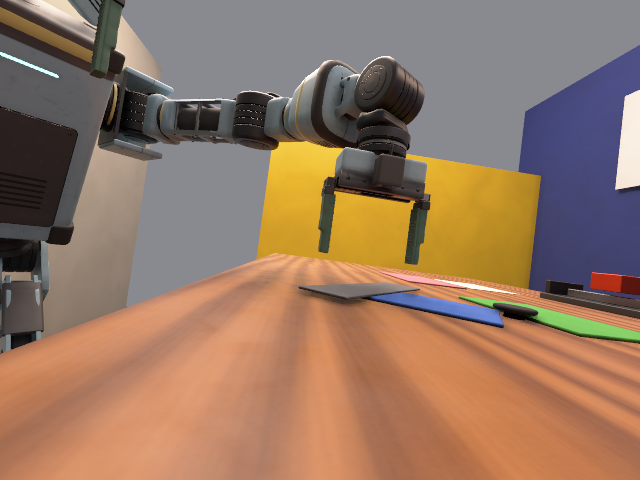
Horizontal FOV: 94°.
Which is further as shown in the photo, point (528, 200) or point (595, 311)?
point (528, 200)

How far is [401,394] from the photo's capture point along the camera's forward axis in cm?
10.9

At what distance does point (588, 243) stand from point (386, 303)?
2.523 meters

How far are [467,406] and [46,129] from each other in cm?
77.9

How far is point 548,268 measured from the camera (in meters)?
2.371

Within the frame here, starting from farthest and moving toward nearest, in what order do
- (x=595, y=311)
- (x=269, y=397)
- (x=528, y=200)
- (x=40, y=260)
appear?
(x=528, y=200)
(x=40, y=260)
(x=595, y=311)
(x=269, y=397)

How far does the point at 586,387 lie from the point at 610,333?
0.220m

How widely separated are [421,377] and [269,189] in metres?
2.341

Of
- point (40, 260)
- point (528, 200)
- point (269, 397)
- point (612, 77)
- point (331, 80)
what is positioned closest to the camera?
point (269, 397)

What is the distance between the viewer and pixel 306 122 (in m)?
0.445

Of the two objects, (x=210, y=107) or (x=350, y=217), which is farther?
(x=350, y=217)

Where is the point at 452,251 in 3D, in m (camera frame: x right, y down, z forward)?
(1.116, 0.097, 2.494)

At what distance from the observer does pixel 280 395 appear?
0.317 ft

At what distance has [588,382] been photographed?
0.492 feet

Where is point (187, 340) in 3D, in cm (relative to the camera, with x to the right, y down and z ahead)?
(-6.0, 4.6, 13.4)

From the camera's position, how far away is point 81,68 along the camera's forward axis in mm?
542

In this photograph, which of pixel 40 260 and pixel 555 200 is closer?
pixel 40 260

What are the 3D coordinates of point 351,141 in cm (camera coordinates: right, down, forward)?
(5.0, -15.5, 46.6)

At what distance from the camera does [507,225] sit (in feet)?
8.328

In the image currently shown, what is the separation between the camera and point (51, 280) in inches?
67.29

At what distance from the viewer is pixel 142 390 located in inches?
3.50

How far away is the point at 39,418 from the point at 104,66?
13.55 inches

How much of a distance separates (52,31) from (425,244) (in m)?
2.416
